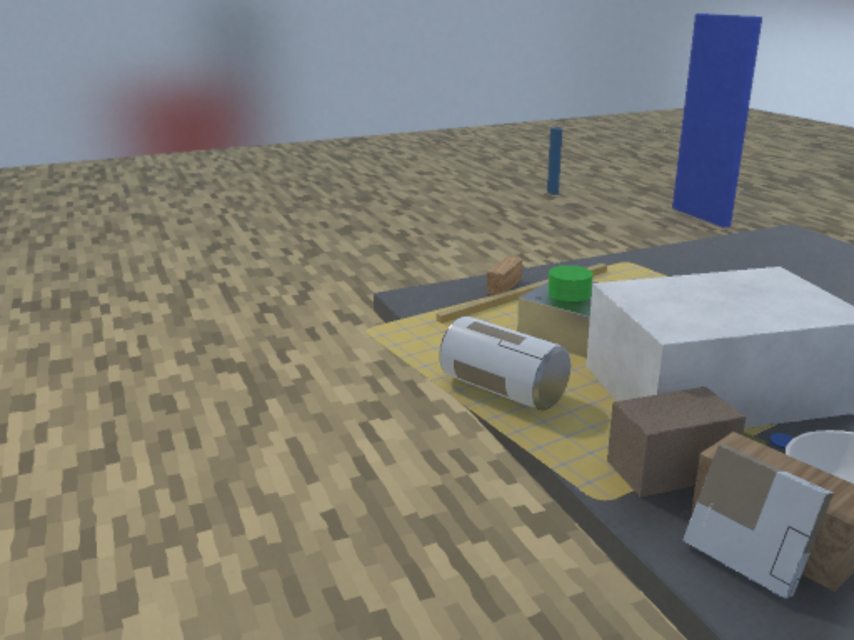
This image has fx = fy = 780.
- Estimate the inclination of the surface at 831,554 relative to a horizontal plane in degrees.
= 90
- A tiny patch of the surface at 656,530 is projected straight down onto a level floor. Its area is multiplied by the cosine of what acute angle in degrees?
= 0
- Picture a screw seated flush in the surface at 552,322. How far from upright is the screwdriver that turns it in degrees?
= 90
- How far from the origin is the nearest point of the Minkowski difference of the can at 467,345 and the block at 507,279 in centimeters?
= 19.9
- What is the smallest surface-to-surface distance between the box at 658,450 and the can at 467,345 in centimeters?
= 8.7
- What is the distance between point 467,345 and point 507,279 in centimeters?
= 28.3
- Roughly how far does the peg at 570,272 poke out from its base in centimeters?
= 2.6
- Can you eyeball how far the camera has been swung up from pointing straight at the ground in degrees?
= 66
